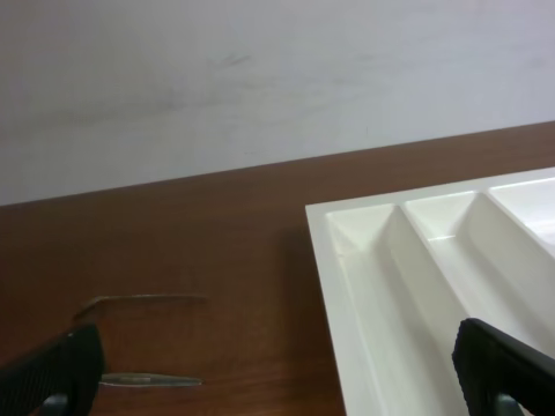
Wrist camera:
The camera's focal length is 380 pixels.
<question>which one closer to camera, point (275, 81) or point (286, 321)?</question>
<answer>point (286, 321)</answer>
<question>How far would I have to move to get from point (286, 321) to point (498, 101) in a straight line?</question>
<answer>50.6 cm</answer>
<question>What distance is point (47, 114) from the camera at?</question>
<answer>58.1 cm</answer>
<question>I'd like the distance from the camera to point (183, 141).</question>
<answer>60.7 cm</answer>
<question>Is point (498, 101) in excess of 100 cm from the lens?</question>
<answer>no</answer>
